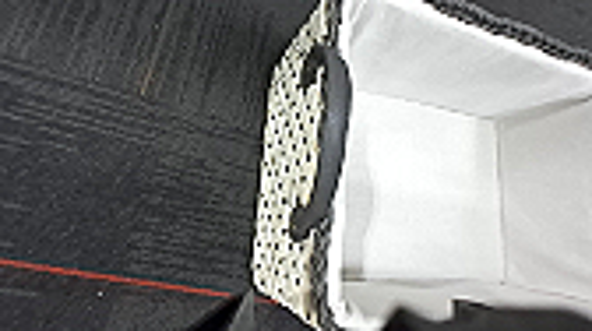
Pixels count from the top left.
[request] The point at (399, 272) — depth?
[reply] About 412mm.
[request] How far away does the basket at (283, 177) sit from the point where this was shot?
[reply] About 302mm.
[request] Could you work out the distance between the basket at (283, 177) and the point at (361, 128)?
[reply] About 173mm.
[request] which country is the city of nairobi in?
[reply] kenya
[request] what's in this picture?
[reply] an empty, white-lined basket with a dark handle sits on a dark floor that has a thin red line across it.
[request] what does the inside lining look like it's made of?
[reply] it looks like white fabric.
